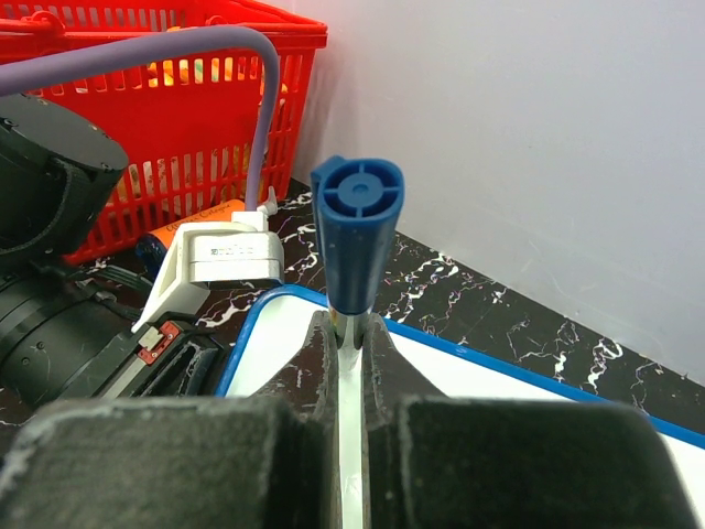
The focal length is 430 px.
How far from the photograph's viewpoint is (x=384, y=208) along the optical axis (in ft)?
0.212

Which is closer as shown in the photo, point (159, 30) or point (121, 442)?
point (121, 442)

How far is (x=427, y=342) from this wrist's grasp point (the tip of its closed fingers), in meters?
0.077

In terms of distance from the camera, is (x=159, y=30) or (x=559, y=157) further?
(x=159, y=30)

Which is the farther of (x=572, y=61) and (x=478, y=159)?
(x=478, y=159)

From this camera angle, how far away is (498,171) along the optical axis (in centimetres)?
49.2

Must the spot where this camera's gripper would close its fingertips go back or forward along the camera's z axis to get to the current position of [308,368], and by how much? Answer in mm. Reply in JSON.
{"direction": "back", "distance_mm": 54}

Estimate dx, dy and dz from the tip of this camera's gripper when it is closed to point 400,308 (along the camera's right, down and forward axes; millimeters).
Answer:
(51, 24, 338)

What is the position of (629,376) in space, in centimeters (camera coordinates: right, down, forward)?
(28.7, 11.3, 44.9)

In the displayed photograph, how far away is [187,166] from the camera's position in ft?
1.603

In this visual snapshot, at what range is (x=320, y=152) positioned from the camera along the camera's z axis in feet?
2.140

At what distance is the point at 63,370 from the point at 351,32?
499mm

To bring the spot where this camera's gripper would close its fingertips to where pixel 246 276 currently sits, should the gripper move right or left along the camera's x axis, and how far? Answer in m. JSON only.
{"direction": "left", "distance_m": 0.050}

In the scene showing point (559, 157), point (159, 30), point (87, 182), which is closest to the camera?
point (87, 182)

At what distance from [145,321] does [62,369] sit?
0.042 meters

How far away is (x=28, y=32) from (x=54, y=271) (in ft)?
0.737

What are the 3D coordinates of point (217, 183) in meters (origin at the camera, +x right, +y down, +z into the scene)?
(-0.170, -0.105, 0.527)

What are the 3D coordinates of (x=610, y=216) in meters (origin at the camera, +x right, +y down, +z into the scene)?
(0.261, -0.054, 0.439)

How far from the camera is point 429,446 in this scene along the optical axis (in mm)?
36

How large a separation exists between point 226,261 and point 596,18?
391 mm

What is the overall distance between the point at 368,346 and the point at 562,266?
44.7 cm

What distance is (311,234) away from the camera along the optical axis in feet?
1.926

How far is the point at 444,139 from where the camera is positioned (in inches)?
20.38

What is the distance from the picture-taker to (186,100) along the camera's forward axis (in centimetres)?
43.6

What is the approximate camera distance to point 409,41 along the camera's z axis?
49.3cm

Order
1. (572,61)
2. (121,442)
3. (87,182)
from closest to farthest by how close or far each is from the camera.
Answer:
(121,442) < (87,182) < (572,61)

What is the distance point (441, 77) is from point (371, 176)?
1.576 ft
